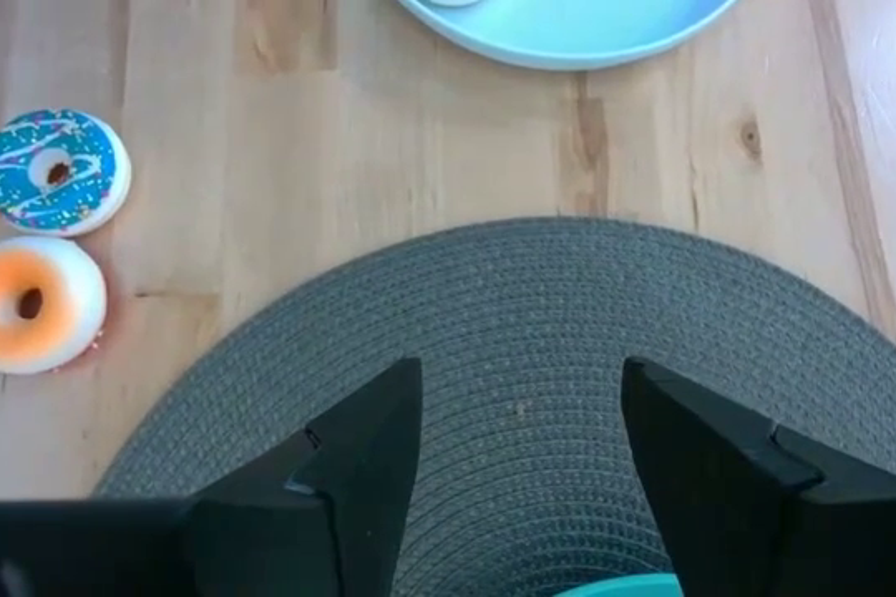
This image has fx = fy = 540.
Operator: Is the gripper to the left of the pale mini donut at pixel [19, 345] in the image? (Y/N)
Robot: N
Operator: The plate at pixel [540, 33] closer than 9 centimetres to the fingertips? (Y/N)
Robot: N
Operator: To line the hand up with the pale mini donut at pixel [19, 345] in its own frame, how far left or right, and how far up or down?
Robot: Shift 16.7 centimetres to the left and 2.3 centimetres down.
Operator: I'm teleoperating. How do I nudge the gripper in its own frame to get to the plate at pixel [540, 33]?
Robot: In the gripper's own frame, the offset from the fingertips to the plate at pixel [540, 33] is 1.2 centimetres to the right, 8.0 centimetres up and 15.2 centimetres forward.
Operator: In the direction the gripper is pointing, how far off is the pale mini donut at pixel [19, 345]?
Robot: Something like 6.7 centimetres.
